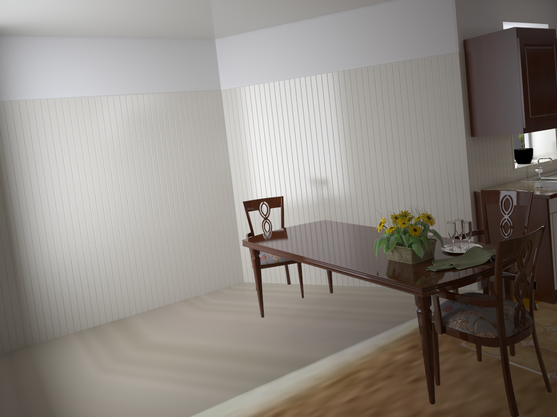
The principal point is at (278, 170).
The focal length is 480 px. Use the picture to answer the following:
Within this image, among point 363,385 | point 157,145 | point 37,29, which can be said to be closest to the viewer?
point 363,385

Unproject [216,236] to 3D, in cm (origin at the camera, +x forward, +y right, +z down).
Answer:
(473, -61, 65)

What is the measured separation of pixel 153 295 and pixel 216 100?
6.36 feet

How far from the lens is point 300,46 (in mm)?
4361

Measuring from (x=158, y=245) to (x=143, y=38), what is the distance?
1884 mm

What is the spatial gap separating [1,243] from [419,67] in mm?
3600

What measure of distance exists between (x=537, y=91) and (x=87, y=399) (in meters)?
3.73

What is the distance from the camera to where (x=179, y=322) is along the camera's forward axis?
3990 millimetres

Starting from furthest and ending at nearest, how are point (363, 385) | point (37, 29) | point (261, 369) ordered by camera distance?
point (37, 29), point (261, 369), point (363, 385)

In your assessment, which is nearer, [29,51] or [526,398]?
[526,398]

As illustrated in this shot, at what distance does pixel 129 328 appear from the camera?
398 cm

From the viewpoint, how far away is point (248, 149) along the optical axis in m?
4.69

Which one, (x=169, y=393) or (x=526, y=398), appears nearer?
(x=526, y=398)

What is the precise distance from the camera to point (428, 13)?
3.88 metres

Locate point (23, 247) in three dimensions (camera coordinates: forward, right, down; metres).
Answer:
(3.81, -2.02, 0.62)

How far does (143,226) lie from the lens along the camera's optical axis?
171 inches

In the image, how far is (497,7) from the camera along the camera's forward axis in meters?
4.10

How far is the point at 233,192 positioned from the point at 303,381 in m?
2.32

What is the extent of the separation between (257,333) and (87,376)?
1190mm

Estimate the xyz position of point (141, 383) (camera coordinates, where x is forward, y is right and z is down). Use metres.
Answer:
(3.02, -0.86, 1.34)

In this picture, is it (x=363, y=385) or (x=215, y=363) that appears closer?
(x=363, y=385)

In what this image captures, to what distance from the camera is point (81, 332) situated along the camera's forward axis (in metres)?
4.01

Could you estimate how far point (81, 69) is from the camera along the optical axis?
4053mm
